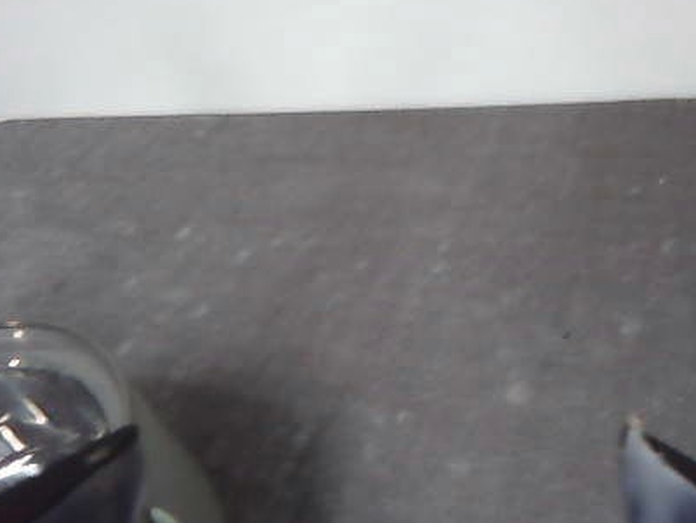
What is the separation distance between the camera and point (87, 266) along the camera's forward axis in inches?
28.69

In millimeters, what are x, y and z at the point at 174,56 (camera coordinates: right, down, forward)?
(-186, -220, 863)

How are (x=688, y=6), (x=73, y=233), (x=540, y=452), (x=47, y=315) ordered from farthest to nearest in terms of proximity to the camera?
(x=73, y=233) > (x=47, y=315) > (x=688, y=6) > (x=540, y=452)

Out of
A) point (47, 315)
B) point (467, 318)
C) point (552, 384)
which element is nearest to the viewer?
point (552, 384)

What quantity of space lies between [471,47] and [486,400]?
371 millimetres

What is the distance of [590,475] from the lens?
436mm

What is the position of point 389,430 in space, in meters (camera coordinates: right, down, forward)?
(0.027, 0.109, 0.498)

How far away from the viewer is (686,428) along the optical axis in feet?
1.45

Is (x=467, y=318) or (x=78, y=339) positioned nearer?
(x=78, y=339)

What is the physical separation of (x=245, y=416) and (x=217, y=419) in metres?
0.02

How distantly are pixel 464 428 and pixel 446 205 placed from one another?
0.23 m

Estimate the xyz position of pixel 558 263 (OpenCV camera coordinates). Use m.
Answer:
(0.154, 0.001, 0.568)

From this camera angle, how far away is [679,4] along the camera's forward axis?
634 millimetres

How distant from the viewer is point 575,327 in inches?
20.42

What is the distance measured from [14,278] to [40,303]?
0.196ft

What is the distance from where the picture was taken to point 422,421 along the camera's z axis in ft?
1.63

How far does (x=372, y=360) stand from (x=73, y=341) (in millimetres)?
205

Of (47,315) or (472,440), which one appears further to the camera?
(47,315)

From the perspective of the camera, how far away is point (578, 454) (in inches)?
17.64

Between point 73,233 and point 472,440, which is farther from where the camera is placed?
point 73,233

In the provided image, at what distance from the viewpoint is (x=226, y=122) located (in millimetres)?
870

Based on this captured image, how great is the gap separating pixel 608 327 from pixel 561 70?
0.29m

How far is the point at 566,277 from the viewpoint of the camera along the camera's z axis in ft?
1.82
